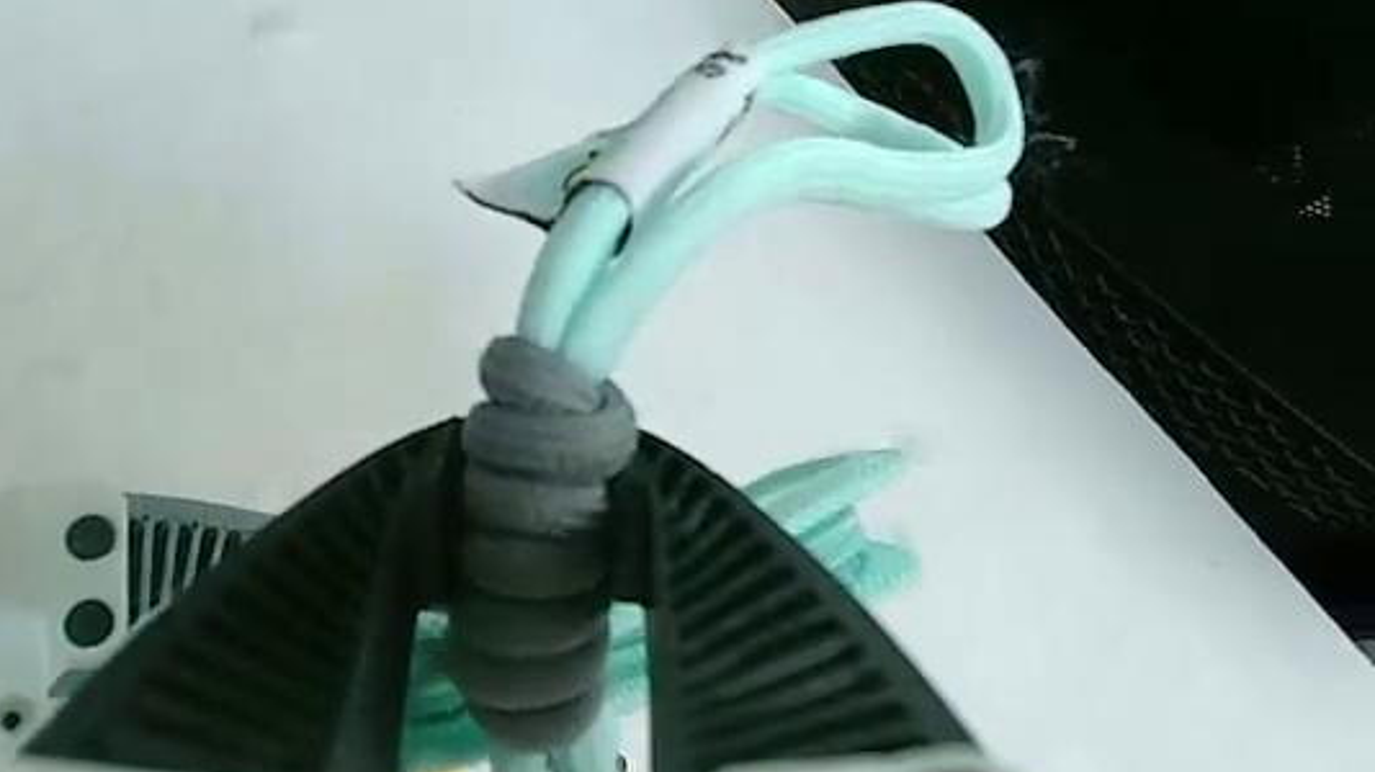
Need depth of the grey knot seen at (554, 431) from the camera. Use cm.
Estimated at 12.3 cm.
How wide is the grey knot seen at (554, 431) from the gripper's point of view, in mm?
Best guess: 16 mm.
